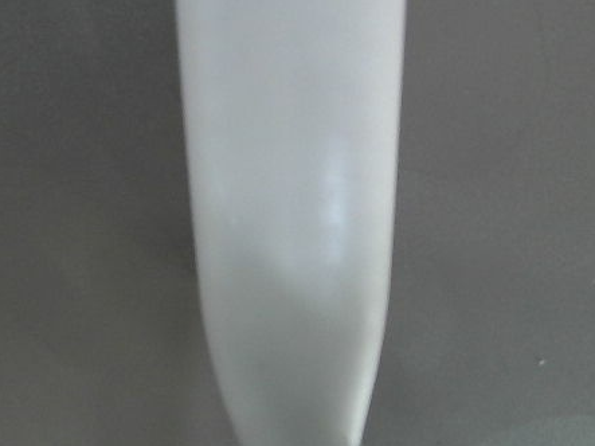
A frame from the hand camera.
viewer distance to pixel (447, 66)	6.6 inches
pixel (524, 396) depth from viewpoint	8.7 inches
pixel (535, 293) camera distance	8.0 inches
